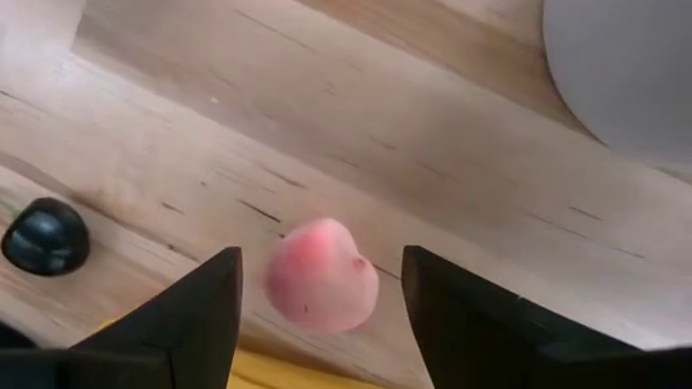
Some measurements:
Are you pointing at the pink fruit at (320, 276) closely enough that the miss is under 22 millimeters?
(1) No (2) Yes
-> (2)
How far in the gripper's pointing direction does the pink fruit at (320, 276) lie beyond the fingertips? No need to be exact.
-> 8 millimeters
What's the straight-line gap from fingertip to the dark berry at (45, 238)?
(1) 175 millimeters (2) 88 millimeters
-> (2)
